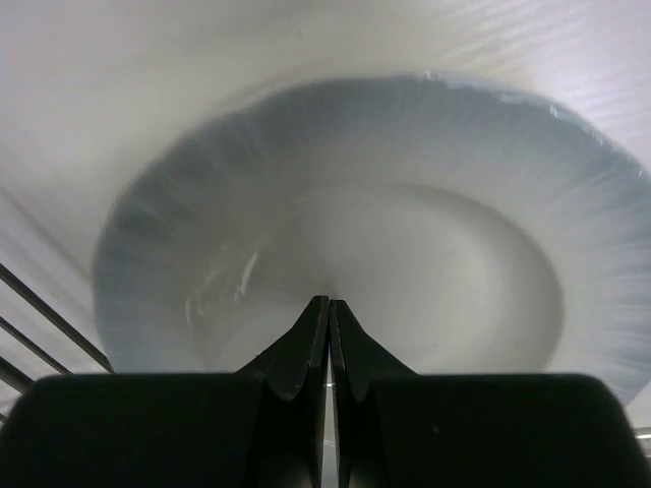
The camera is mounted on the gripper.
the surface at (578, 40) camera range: 0.102 m
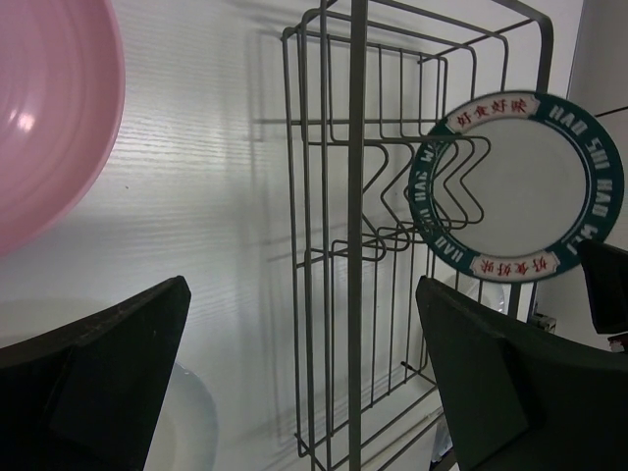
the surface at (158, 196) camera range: 0.245 m
